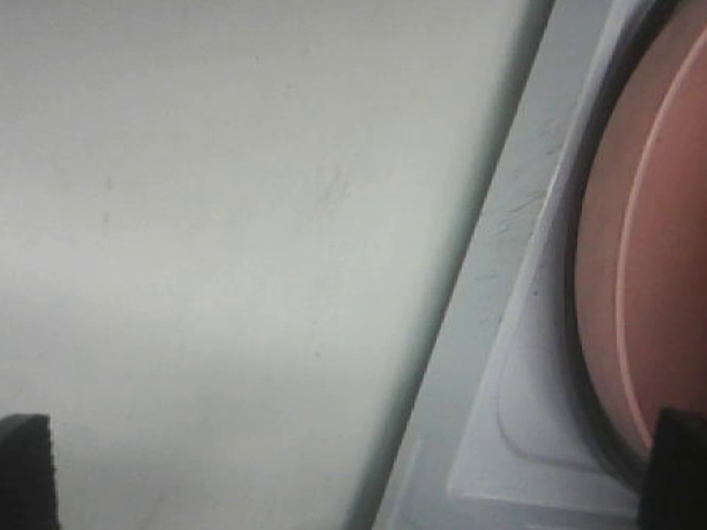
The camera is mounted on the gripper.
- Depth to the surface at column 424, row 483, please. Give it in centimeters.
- It's roughly 25.2 cm from the lens.
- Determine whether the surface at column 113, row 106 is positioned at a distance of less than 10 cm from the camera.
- no
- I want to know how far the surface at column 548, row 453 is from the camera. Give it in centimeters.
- The depth is 29.8 cm.
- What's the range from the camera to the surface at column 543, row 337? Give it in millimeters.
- Around 283 mm.
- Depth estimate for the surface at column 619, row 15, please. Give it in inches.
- Around 10.8 in.
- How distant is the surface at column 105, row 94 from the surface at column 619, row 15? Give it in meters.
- The distance is about 0.173 m.
